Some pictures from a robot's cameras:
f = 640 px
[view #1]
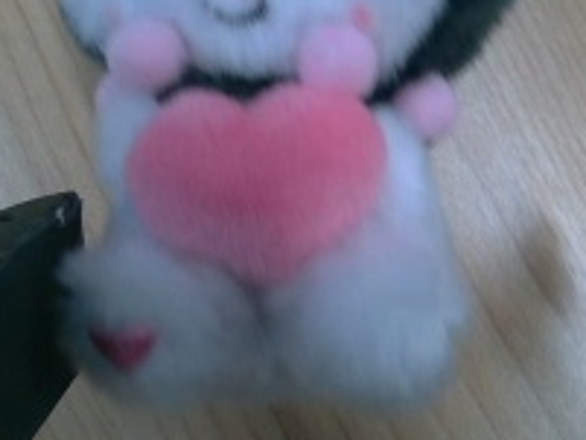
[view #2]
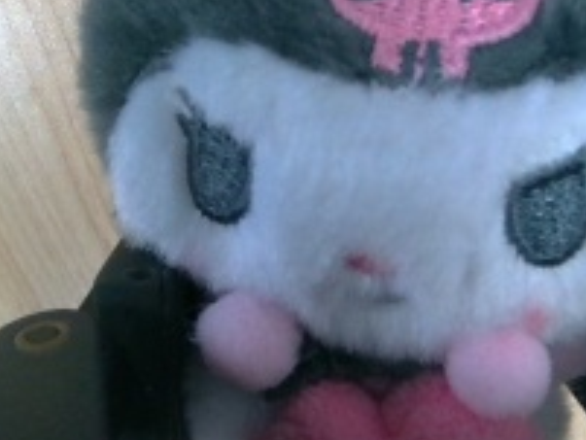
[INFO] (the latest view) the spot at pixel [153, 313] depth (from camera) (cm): 7
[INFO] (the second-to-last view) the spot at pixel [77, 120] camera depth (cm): 13
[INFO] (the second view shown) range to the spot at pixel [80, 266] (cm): 16
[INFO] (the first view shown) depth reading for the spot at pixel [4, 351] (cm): 7
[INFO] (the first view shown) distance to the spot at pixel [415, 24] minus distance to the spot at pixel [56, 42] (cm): -5
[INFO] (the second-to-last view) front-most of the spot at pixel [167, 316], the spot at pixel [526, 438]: spot at pixel [167, 316]
